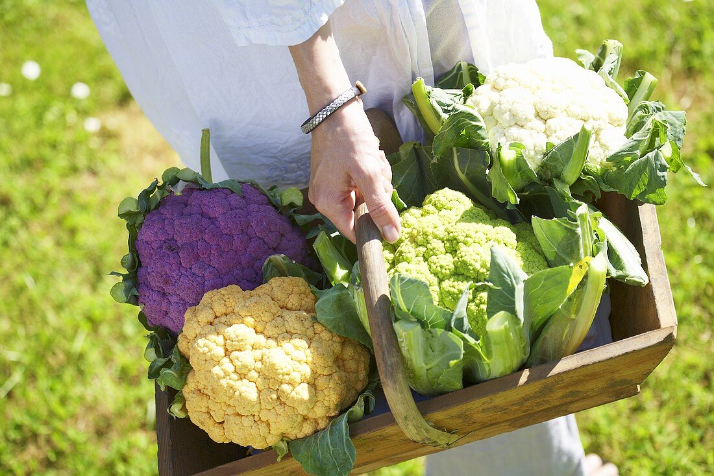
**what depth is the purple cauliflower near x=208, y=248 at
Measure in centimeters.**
Measured from the camera, the purple cauliflower near x=208, y=248 is 89.7 centimeters away.

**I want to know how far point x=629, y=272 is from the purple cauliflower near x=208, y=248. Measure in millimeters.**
The estimated distance from the purple cauliflower near x=208, y=248 to point x=629, y=272 is 376 millimeters.

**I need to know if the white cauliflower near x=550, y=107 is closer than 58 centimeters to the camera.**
No.

